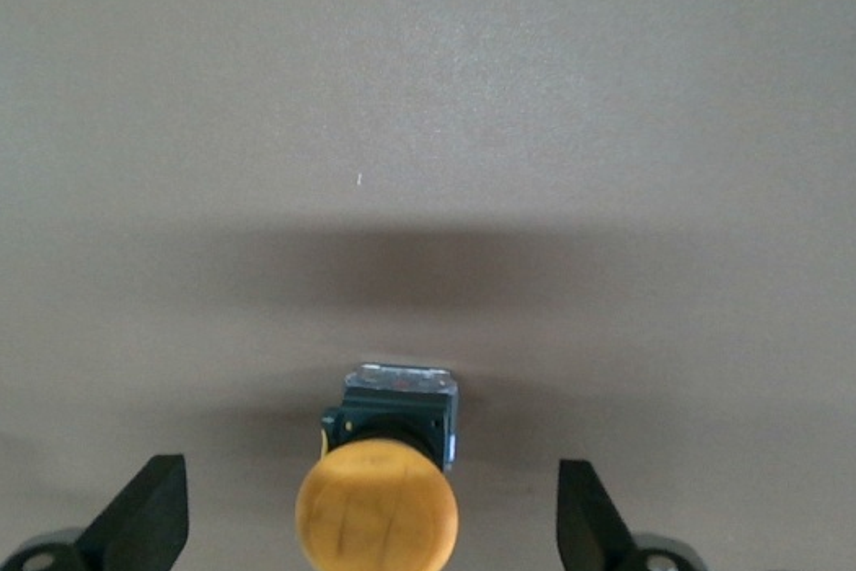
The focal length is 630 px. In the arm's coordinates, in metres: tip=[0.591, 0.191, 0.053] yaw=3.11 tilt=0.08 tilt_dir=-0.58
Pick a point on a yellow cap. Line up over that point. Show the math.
Yellow cap: at (377, 513)
Where the gripper would land: (378, 475)
Offset right in the image ~ 0.002 m
Offset up in the image ~ 0.001 m
Image right, in the arm's axes = (cos(yaw), sin(yaw)) = (cos(3.11), sin(3.11)) = (-1.000, 0.032)
Image up, in the arm's axes = (-sin(yaw), cos(yaw)) = (-0.032, -1.000)
Move = offset right * image right + offset up * image up = 0.002 * (-1.000, 0.032) + 0.001 * (-0.032, -1.000) = (-0.002, -0.001) m
Target = tip + move = (0.591, 0.191) + (-0.002, -0.001) = (0.589, 0.190) m
Length of the move = sqrt((-0.002)**2 + (-0.001)**2) = 0.002 m
Lined up before moving (within 0.02 m)? 0.002 < 0.02, so yes
